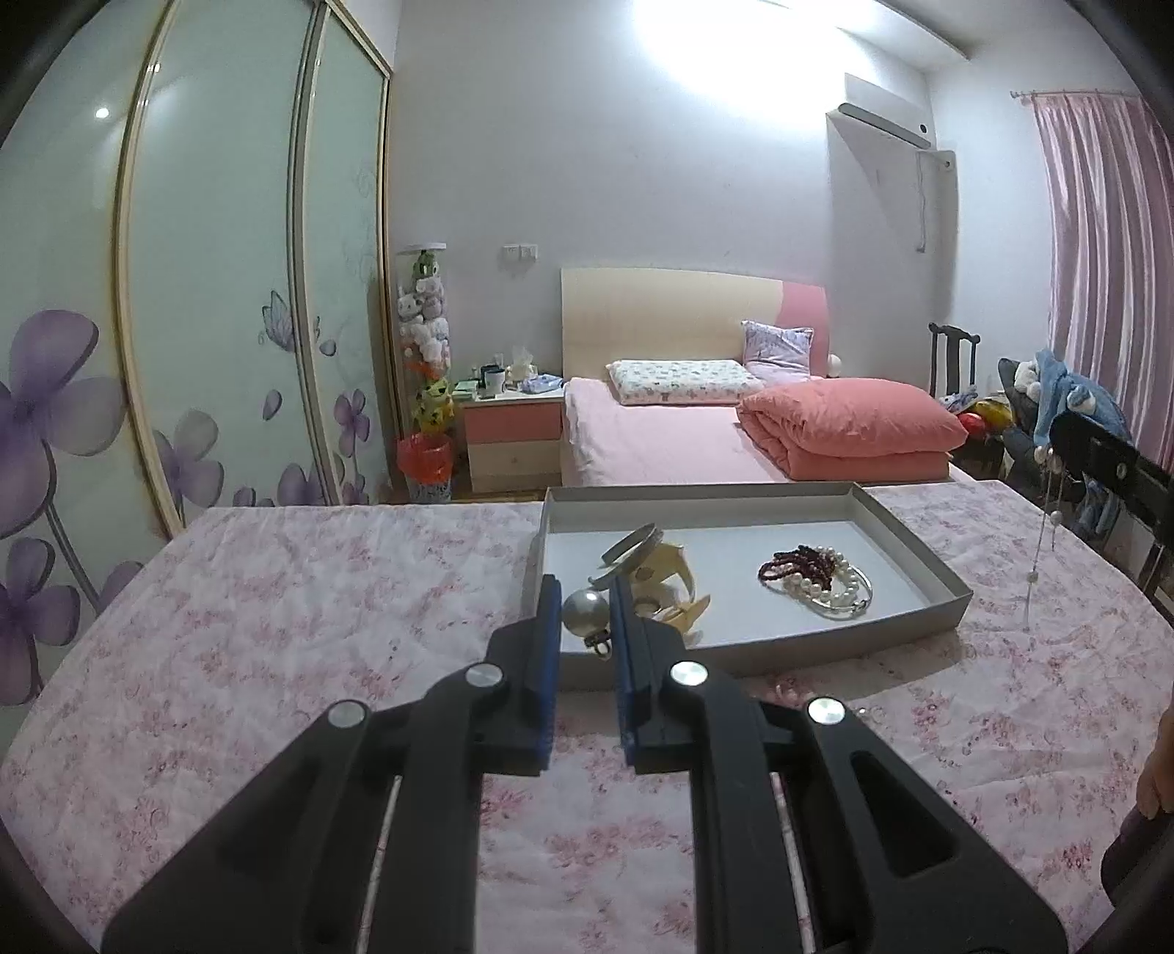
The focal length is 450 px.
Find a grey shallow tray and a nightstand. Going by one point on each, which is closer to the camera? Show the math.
Grey shallow tray: at (764, 641), depth ≈ 22.9 cm
Nightstand: at (511, 432), depth ≈ 196.7 cm
Comparison: 22.9 < 196.7
Closer: grey shallow tray
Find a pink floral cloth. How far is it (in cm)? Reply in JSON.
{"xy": [263, 617], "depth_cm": 27.4}
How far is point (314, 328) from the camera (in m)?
1.28
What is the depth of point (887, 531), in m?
0.36
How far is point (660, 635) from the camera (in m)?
0.09
